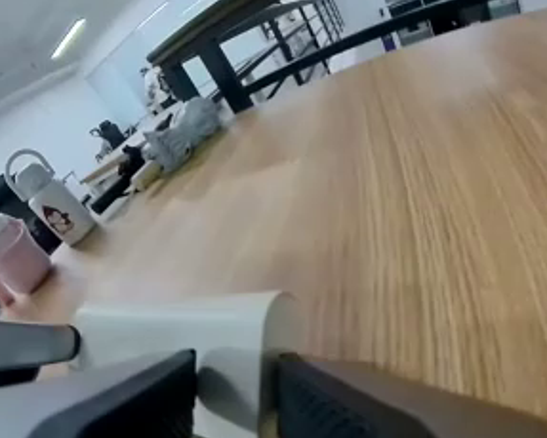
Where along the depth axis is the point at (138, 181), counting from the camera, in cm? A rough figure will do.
48 cm
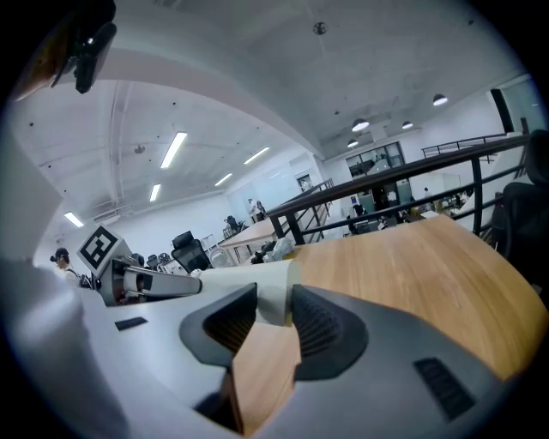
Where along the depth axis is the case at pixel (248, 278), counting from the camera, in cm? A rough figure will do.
11 cm
